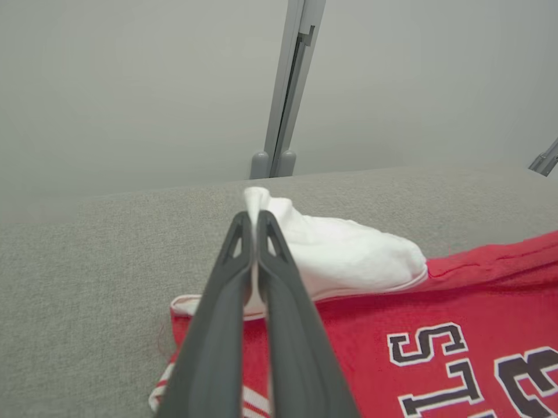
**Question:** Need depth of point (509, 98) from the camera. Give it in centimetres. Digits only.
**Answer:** 81.0

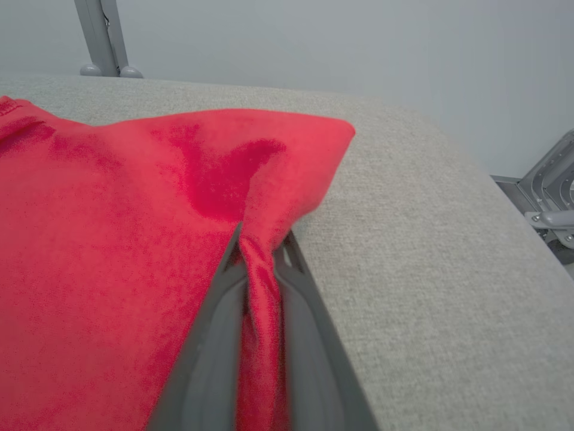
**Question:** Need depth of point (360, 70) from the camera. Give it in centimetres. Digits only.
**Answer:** 55.2

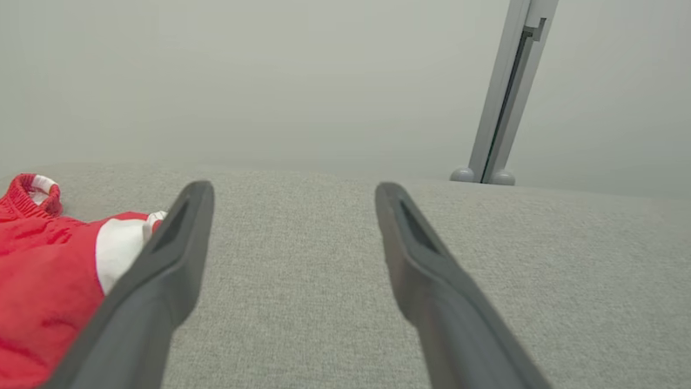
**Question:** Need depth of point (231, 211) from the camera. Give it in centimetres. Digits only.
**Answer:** 38.1

